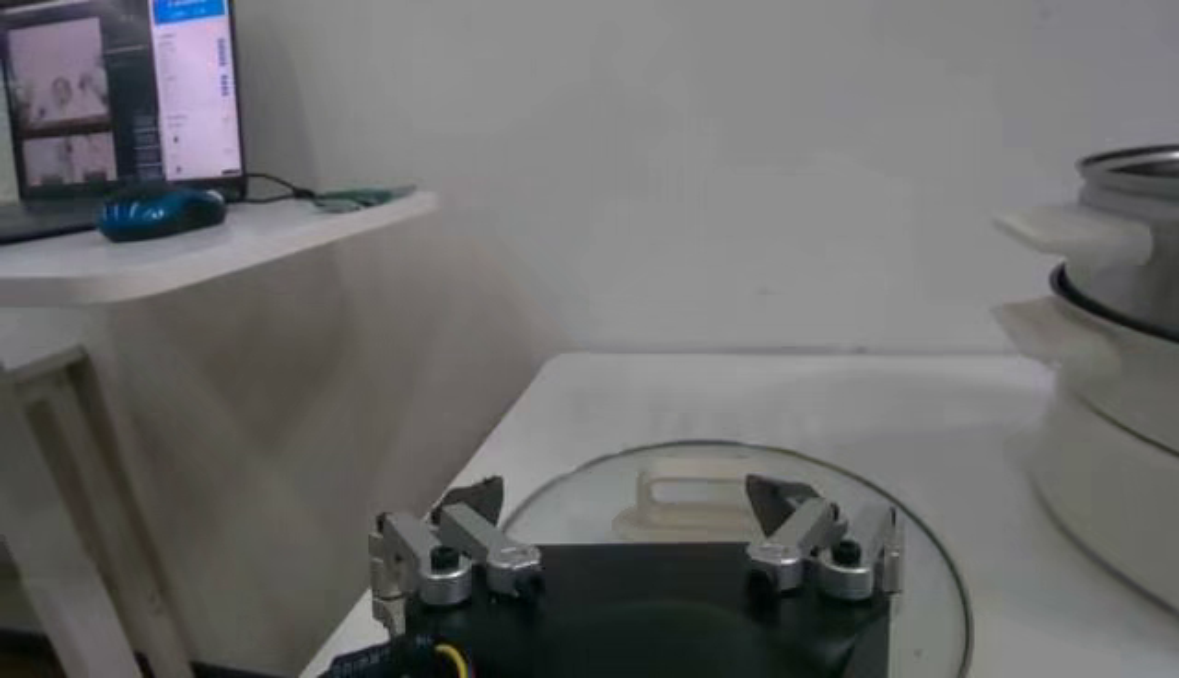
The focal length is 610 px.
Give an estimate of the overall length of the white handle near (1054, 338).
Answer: around 0.075 metres
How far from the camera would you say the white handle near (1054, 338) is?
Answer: around 0.334 metres
